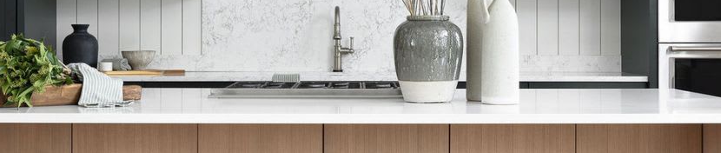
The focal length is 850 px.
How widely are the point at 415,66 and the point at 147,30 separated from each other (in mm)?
2675

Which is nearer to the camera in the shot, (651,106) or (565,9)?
(651,106)

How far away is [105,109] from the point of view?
63.7 inches

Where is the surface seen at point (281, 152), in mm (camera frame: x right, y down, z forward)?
(-171, 165, 1834)

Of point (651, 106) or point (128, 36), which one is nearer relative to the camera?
point (651, 106)

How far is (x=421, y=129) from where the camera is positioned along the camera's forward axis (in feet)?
6.05

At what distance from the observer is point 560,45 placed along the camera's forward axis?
422cm

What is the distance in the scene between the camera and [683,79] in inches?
144

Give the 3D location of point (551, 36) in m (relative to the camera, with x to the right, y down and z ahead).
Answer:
(0.94, -0.20, 4.21)

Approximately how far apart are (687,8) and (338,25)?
1.57 metres

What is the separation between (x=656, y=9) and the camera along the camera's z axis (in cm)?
363

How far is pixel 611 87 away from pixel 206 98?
224cm

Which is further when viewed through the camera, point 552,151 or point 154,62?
point 154,62

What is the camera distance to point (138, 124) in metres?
1.83

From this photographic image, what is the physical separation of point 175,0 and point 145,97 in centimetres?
222

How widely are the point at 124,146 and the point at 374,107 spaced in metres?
0.57

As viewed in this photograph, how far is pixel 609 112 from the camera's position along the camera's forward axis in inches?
61.7

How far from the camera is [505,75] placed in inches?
70.0

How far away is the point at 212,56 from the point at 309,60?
48 centimetres

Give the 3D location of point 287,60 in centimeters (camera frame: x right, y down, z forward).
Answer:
(-37, -8, 419)

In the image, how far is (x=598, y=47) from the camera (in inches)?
166
